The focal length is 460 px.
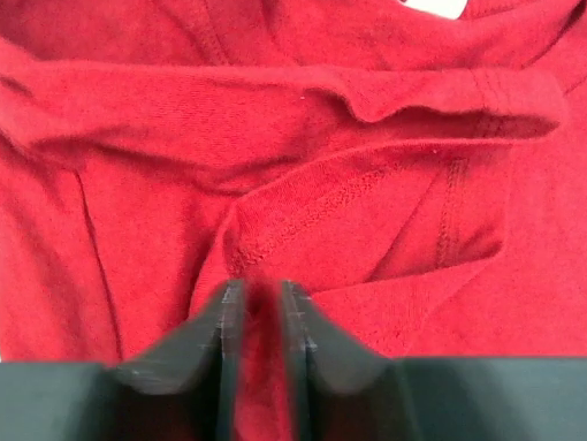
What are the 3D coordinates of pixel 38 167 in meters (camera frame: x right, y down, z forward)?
(-0.084, -0.018, 0.144)

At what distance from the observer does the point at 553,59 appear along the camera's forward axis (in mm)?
191

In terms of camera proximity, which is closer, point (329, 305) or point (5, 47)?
point (5, 47)

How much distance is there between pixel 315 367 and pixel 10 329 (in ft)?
0.39

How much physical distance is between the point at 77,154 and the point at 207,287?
0.06 m

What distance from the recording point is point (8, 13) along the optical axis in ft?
0.49

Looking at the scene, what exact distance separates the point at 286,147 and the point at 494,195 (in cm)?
8.6

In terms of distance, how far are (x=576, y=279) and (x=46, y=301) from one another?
205mm

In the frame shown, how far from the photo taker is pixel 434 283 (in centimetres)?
16.6

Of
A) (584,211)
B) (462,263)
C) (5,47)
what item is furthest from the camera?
(584,211)

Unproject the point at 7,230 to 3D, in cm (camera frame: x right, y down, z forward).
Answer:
(-9.4, 0.3, 14.1)

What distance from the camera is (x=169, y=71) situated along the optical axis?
0.13 m

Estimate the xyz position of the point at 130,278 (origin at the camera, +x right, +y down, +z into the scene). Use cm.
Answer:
(-5.6, 2.0, 15.1)

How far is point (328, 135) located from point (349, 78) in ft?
0.07

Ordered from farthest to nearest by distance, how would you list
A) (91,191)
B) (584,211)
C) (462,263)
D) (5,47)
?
(584,211) → (462,263) → (91,191) → (5,47)

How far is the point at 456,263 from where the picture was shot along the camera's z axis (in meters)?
0.18

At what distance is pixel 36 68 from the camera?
11.5 cm

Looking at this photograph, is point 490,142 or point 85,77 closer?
point 85,77

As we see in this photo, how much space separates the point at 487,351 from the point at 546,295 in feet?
0.11

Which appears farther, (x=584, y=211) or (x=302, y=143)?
(x=584, y=211)

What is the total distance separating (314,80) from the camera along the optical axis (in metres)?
0.15

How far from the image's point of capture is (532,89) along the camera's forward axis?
0.515ft

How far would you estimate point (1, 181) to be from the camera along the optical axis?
0.14m
